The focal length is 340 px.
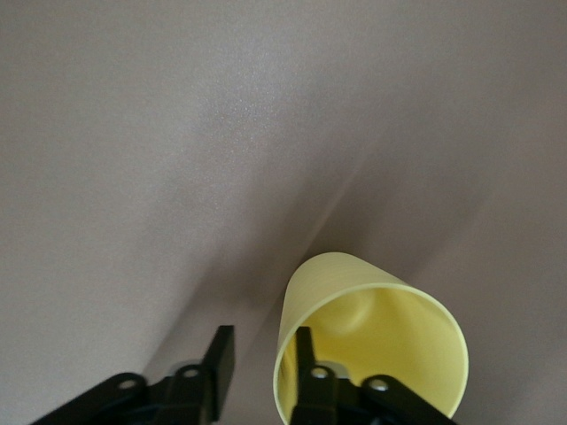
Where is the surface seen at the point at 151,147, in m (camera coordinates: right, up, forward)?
(-0.076, 0.039, 0.192)

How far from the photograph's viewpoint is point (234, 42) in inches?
7.23

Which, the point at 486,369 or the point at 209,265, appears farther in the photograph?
the point at 486,369

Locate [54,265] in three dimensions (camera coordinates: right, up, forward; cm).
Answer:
(-13.7, -2.9, 20.1)

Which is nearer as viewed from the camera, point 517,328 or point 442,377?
point 442,377

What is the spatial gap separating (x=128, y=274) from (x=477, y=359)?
0.762 ft

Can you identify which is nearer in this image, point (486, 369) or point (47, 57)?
point (47, 57)

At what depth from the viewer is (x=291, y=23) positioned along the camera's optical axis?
183 millimetres

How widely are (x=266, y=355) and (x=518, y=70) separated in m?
0.23

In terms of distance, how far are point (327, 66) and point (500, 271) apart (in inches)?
6.55

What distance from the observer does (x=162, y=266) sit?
8.06 inches

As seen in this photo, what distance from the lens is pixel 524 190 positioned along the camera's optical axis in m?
0.21

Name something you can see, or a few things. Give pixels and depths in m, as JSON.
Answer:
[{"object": "cup", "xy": [371, 342], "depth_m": 0.204}]

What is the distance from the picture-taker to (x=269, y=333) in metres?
0.22

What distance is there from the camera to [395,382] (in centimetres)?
11.0

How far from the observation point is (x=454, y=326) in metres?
0.15

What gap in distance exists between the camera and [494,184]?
0.676 feet

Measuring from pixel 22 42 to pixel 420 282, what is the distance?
26.3 cm
